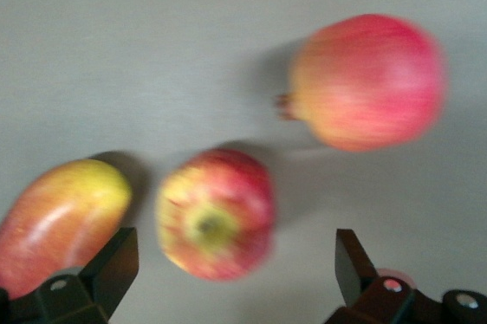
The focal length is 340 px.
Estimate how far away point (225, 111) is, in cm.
23.2
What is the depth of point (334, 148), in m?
0.229
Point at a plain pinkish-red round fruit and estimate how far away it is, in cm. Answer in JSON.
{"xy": [368, 82], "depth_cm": 15.2}
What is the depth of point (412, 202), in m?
0.229
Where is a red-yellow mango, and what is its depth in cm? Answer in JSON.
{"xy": [55, 225], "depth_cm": 19.4}
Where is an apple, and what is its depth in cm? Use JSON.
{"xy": [215, 225], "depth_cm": 17.2}
